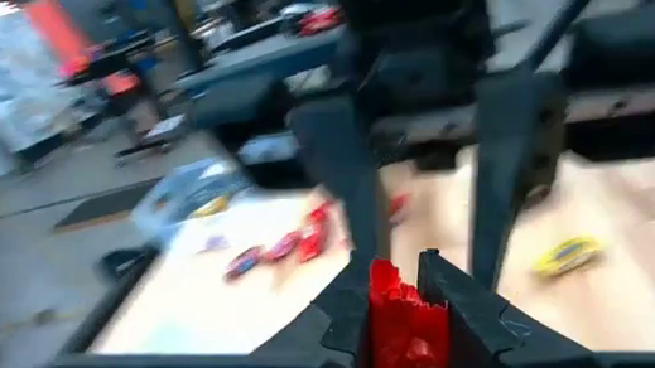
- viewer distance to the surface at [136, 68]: 4.16 m
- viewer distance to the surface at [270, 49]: 0.97 m
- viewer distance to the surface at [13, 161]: 4.99 m
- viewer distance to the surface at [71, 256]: 2.85 m
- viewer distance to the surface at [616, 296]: 0.30 m
